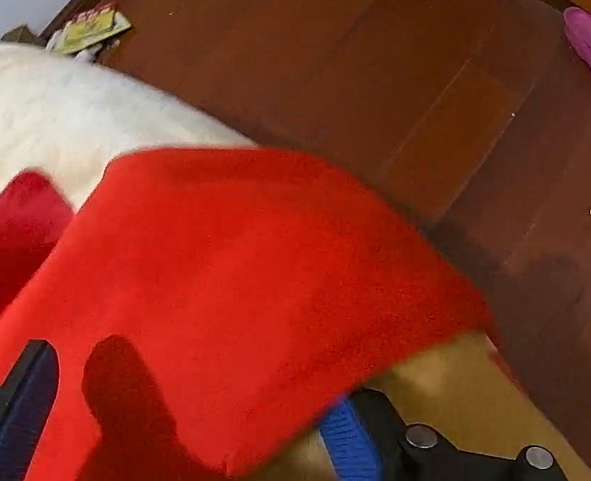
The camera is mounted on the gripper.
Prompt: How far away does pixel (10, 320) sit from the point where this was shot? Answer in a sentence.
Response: Pixel (10, 320) sits 0.130m from the camera.

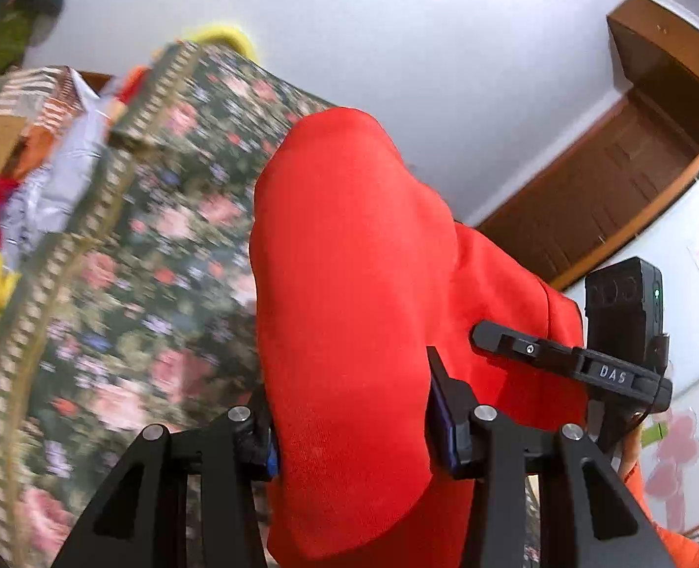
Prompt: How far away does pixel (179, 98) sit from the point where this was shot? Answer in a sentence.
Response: Pixel (179, 98) sits 0.313m from the camera.

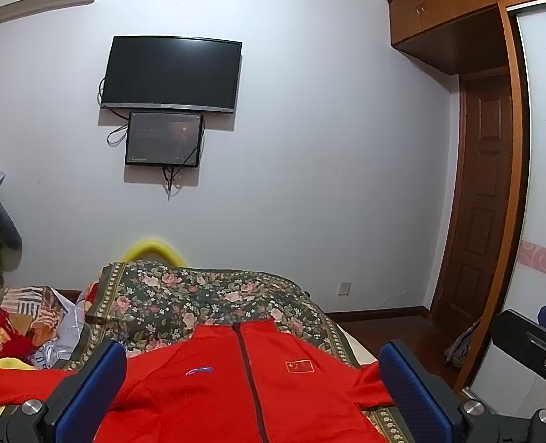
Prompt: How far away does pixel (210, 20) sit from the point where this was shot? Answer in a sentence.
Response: Pixel (210, 20) sits 1.475m from the camera.

